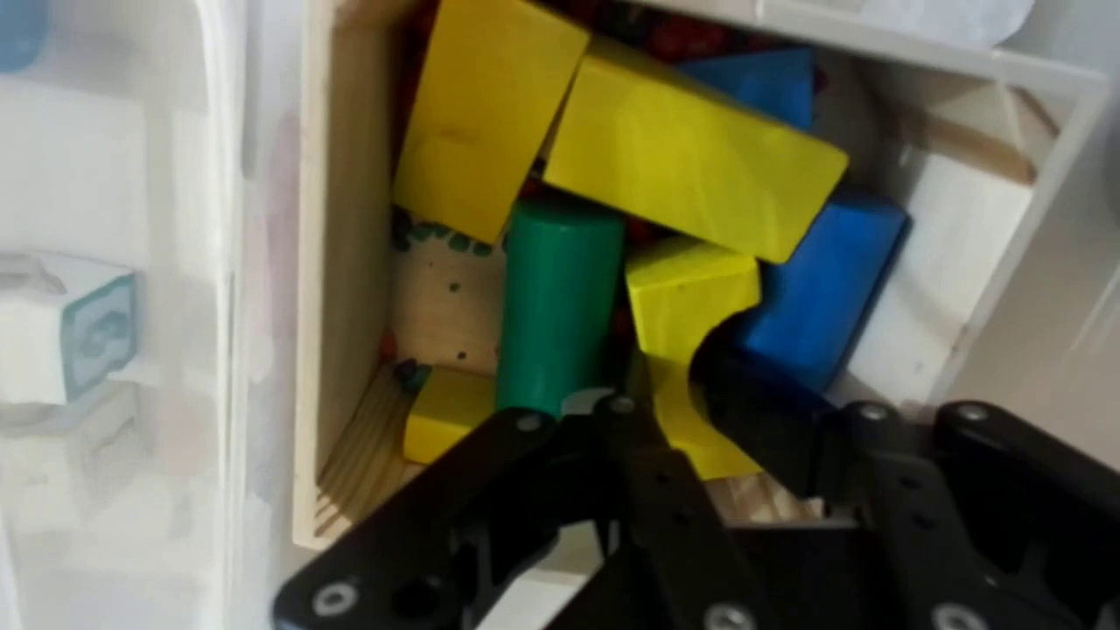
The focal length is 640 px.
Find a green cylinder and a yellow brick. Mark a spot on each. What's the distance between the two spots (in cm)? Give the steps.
Green cylinder: pixel (565, 233), depth ≈ 14.6 cm
Yellow brick: pixel (675, 156), depth ≈ 14.0 cm
Gap across the image ≈ 2.9 cm
Depth gap = 14.6 - 14.0 = 0.6 cm
Straight-line distance = √(gap across the image² + depth gap²) = √(2.9² + 0.6²) = 3.0 cm
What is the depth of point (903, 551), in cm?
8.0
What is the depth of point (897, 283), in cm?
14.9
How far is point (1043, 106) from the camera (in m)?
0.108
